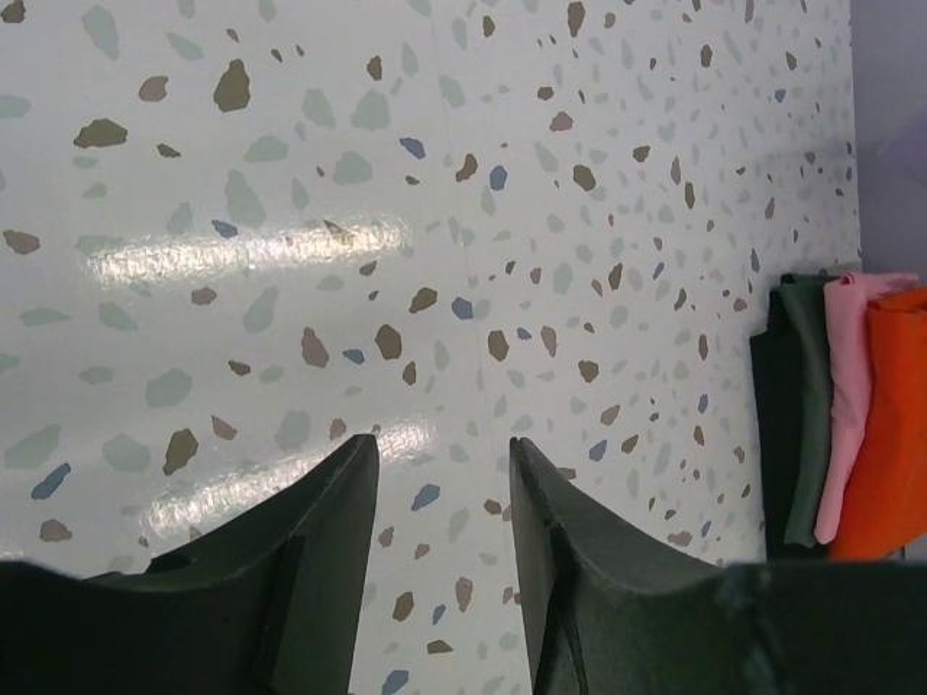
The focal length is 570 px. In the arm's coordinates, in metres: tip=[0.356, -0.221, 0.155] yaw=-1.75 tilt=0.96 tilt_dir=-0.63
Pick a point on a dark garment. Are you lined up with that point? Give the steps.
Dark garment: at (774, 348)
Going straight down, the gripper lands at: (290, 398)
Offset right in the picture: about 0.395 m
Offset up in the picture: about 0.024 m
Picture right, in the arm's axes = (cos(yaw), sin(yaw)) = (cos(-1.75), sin(-1.75)) = (-0.178, -0.984)
Picture up, in the arm's axes = (-sin(yaw), cos(yaw)) = (0.984, -0.178)
Move = offset right * picture right + offset up * picture up = 0.395 * (-0.178, -0.984) + 0.024 * (0.984, -0.178) = (-0.047, -0.393) m
Target = tip + move = (0.356, -0.221) + (-0.047, -0.393) = (0.309, -0.614) m
Length of the move = sqrt((-0.047)^2 + (-0.393)^2) = 0.396 m
Lined up (within 0.02 m)? 0.396 >= 0.02, so no
